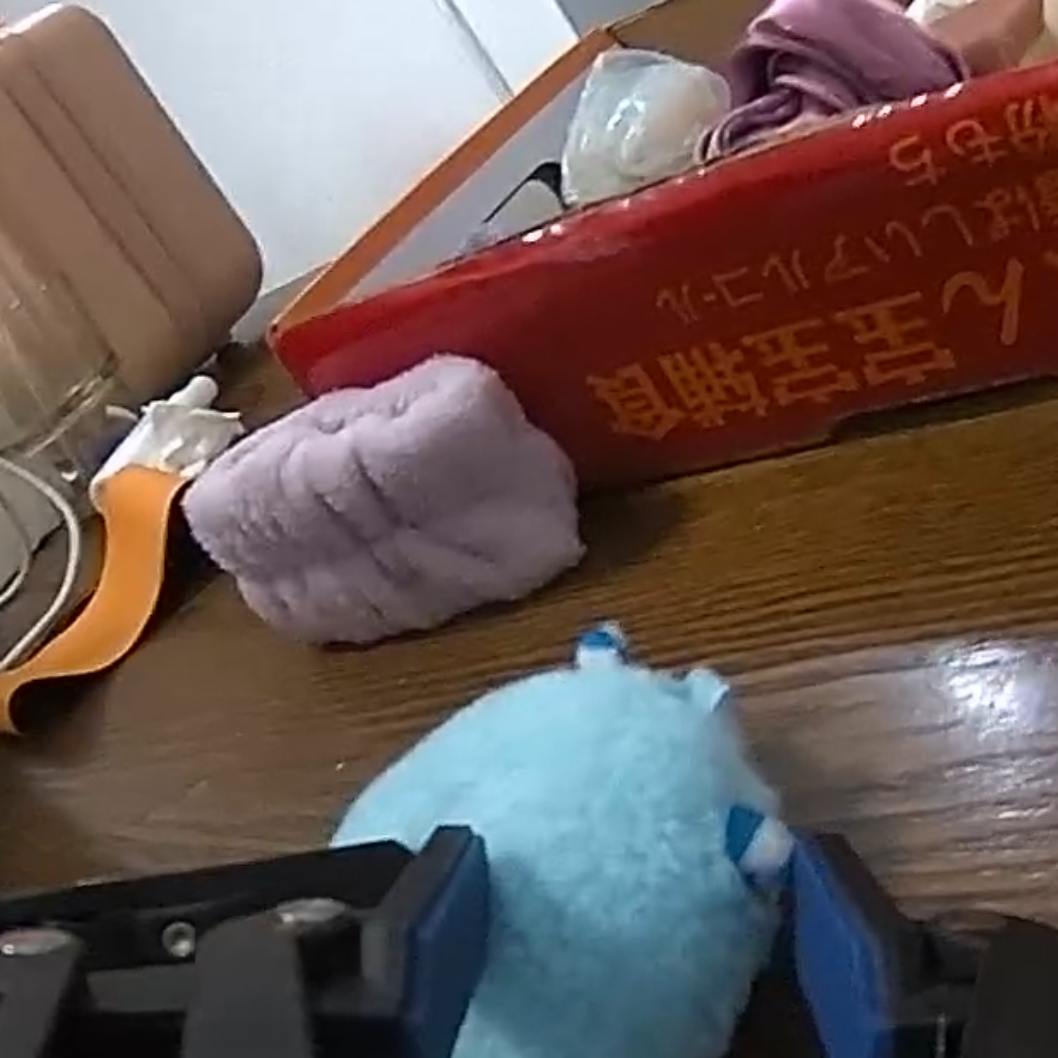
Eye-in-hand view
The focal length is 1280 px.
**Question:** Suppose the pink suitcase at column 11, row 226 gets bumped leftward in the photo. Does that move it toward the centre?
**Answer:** no

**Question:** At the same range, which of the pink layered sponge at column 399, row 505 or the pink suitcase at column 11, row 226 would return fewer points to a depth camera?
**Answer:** the pink layered sponge

